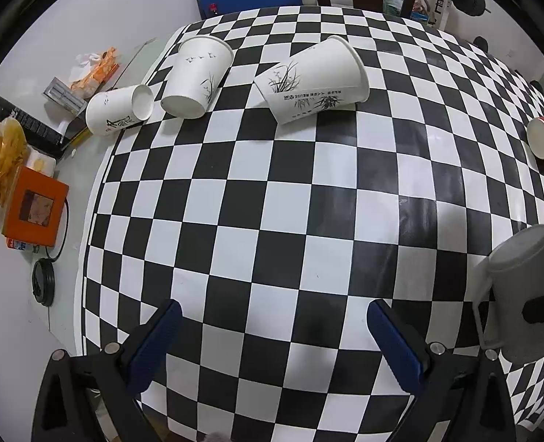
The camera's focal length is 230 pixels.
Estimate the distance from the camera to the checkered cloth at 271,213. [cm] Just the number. 19.3
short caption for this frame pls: Gripper over a checkered table with cups
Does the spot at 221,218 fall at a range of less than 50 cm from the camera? yes
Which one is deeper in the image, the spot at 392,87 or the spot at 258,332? spot at 392,87
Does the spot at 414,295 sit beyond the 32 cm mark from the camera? no
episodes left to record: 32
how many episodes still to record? 32 episodes
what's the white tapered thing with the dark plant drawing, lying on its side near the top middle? a paper cup
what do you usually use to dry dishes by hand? a dish towel
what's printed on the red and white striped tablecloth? The tablecloth isn't striped red and white, it's a black and white check.
